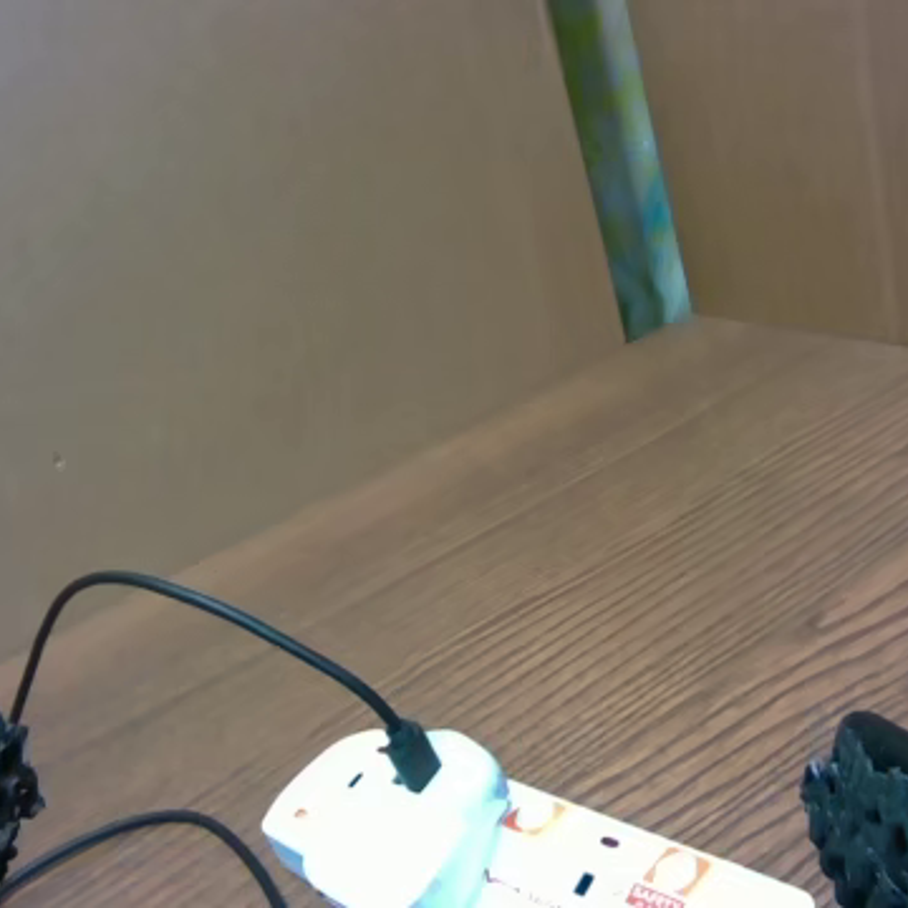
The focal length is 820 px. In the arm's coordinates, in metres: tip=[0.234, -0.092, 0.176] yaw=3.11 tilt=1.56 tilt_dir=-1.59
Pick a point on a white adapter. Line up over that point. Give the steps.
White adapter: pixel (387, 846)
Where the gripper would land: below the image
Offset right in the image ≈ -0.066 m
Offset up in the image ≈ 0.111 m
Image right, in the arm's axes = (cos(yaw), sin(yaw)) = (cos(3.11), sin(3.11)) = (-1.000, 0.032)
Image up, in the arm's axes = (-sin(yaw), cos(yaw)) = (-0.032, -1.000)
Move = offset right * image right + offset up * image up = -0.066 * (-1.000, 0.032) + 0.111 * (-0.032, -1.000) = (0.062, -0.113) m
New position = tip + move = (0.234, -0.092) + (0.062, -0.113) = (0.296, -0.205) m
Length of the move = sqrt(0.062^2 + (-0.113)^2) = 0.129 m
Lined up already (within 0.02 m)? 0.129 >= 0.02, so no
